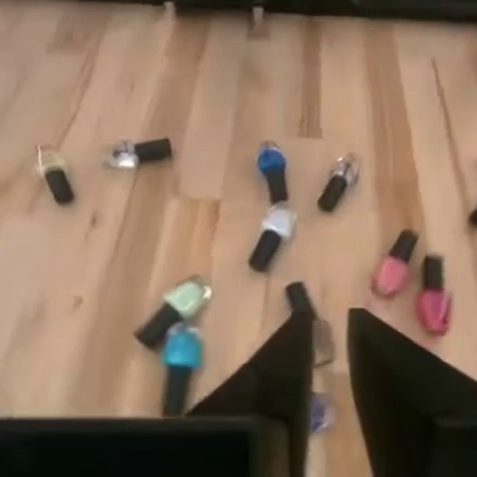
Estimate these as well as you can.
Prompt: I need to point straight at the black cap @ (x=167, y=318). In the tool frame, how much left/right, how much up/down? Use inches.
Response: Left 4.0 in, down 3.9 in

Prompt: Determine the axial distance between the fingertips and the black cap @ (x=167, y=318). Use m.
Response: 0.174 m

